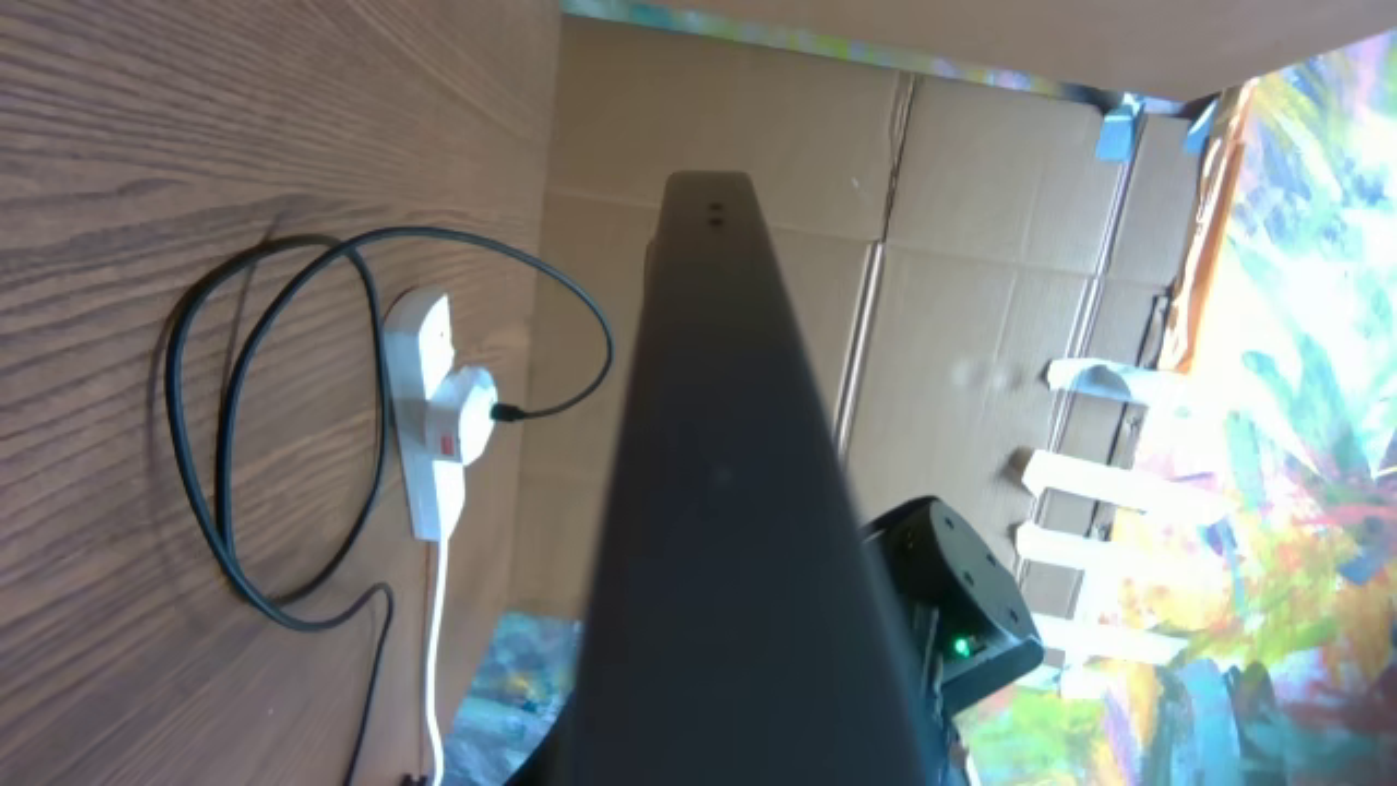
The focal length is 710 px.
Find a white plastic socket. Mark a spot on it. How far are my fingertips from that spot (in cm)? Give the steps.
Where the fingertips would meet: pixel (693, 645), depth ≈ 9.5 cm
White plastic socket: pixel (444, 400), depth ≈ 47.4 cm
Ahead = object depth - fingertip depth = 47.4 - 9.5 = 37.9 cm
Right of the fingertips ≈ -17.0 cm
Down from the fingertips ≈ -2.9 cm
Distance = sqrt(ahead^2 + right^2 + down^2) = sqrt(37.9^2 + (-17.0)^2 + (-2.9)^2) = 41.6 cm
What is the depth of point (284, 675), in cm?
37.1
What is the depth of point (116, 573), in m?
0.241
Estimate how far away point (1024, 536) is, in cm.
105.1
